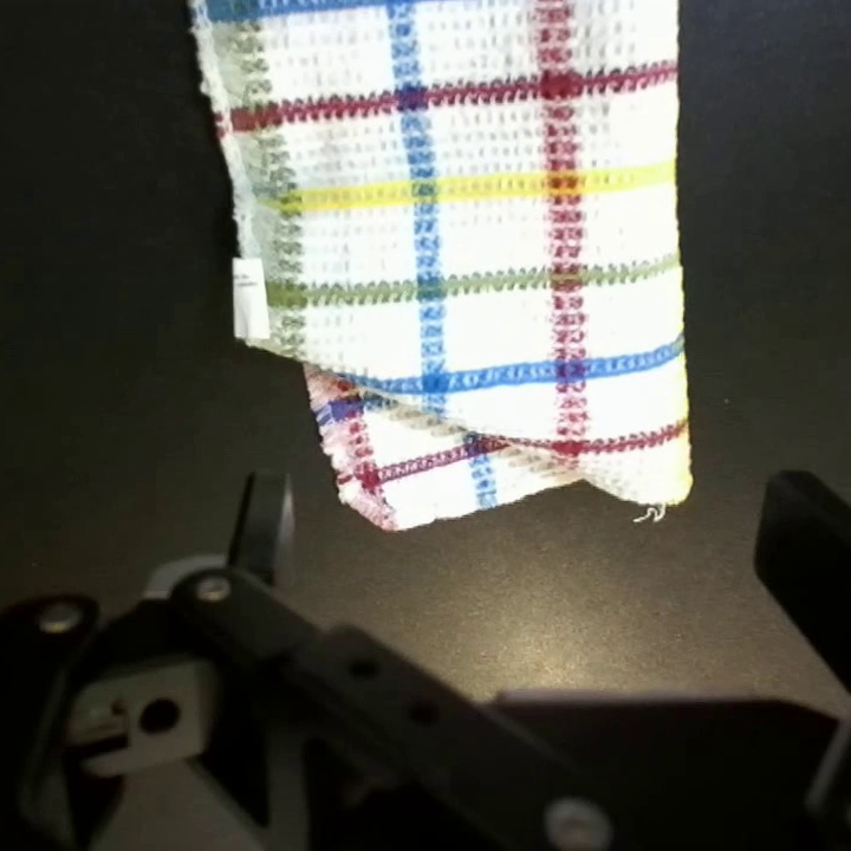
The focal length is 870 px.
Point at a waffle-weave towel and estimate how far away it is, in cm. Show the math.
Location: (445, 128)
Edges: (263, 265), (677, 253)
Size in the image = √((677 - 263)² + (265 - 253)²) = 414 px
True size ≈ 12.6 cm
Depth = focal length · true size / size in the image = 870 · 12.6 / 414 = 26.5 cm
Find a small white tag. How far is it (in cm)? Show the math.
Location: (251, 305)
Edges: (249, 257), (252, 339)
Size in the image = √((252 - 249)² + (339 - 257)²) = 82 px
True size ≈ 2.4 cm
Depth = focal length · true size / size in the image = 870 · 2.4 / 82 = 25.5 cm
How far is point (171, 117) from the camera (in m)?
0.26
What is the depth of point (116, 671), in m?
0.11
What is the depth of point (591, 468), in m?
0.30
